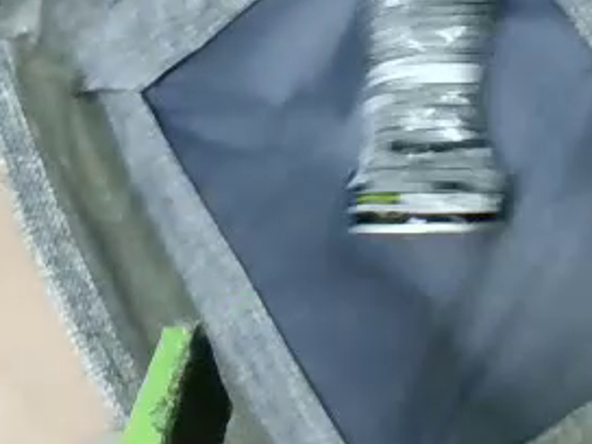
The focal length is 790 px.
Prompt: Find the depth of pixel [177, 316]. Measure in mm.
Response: The depth is 310 mm.

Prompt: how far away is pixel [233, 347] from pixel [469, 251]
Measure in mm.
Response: ~101 mm

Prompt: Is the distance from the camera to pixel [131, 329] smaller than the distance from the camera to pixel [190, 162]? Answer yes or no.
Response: Yes

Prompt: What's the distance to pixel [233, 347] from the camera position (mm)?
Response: I'd say 315 mm.

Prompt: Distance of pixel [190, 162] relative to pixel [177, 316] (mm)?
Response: It's about 64 mm.

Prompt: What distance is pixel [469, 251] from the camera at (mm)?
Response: 284 mm, roughly.

